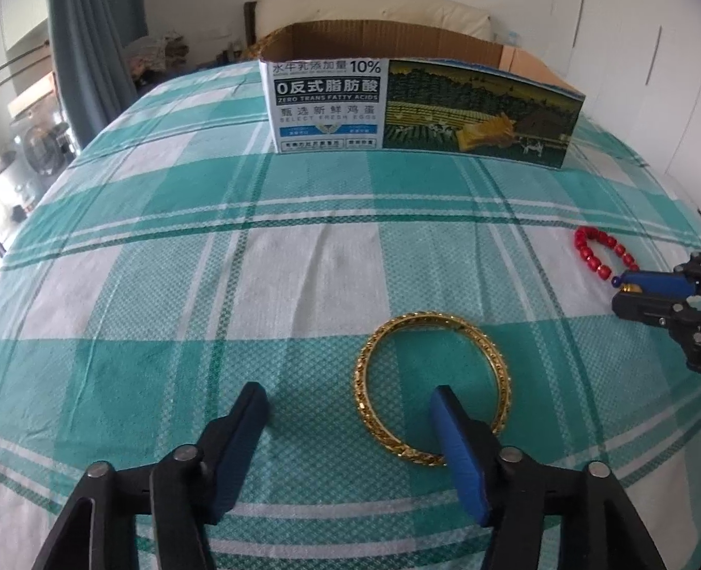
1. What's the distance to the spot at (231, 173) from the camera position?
22.5 centimeters.
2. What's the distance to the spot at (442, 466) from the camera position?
10.3 centimeters.
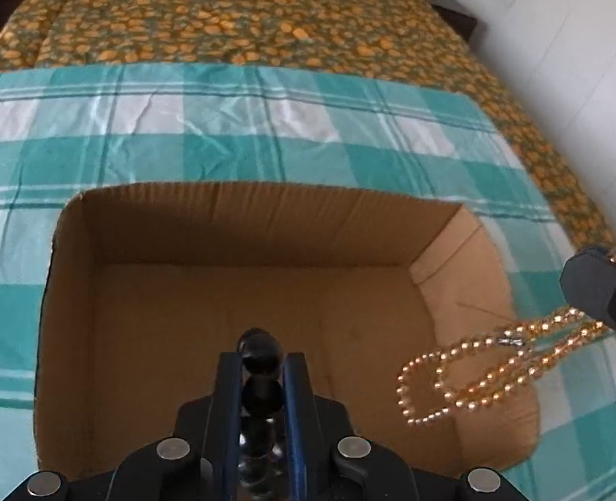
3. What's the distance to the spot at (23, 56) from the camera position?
84.3 centimeters.
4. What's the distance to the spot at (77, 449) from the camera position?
19.7 centimeters.
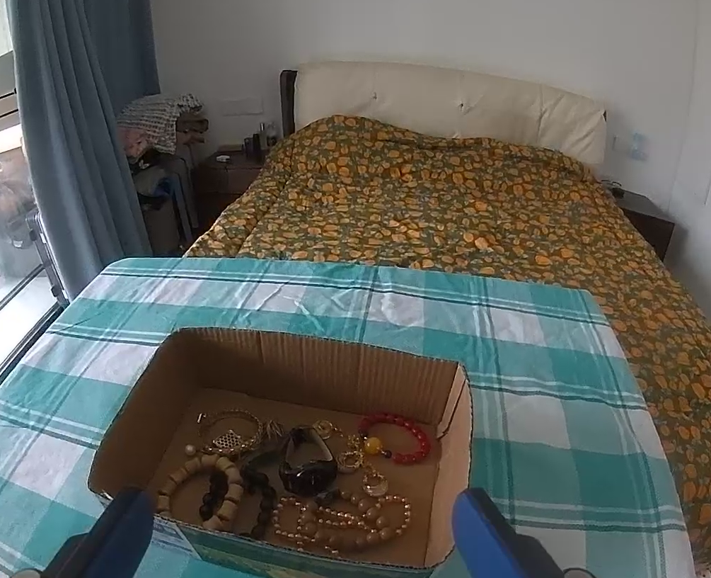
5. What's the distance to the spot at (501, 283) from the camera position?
68.6 centimeters.
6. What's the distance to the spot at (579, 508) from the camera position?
34.7 centimeters.
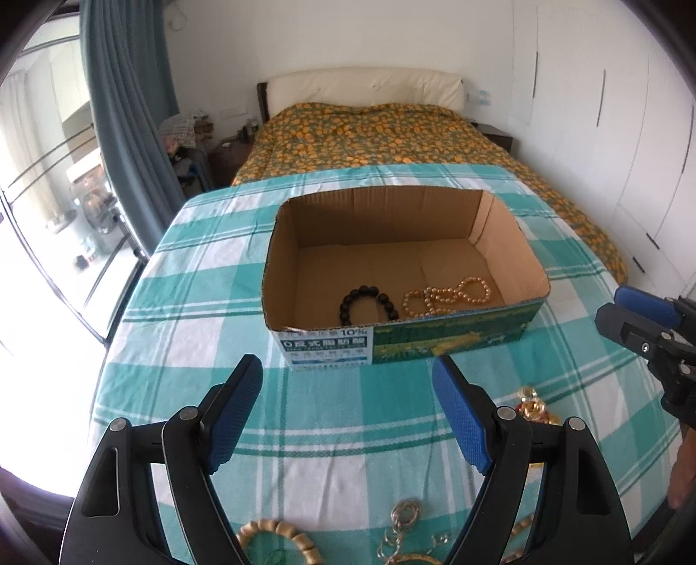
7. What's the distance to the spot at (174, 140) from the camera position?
150.6 centimeters.
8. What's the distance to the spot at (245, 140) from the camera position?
200.1 centimeters.
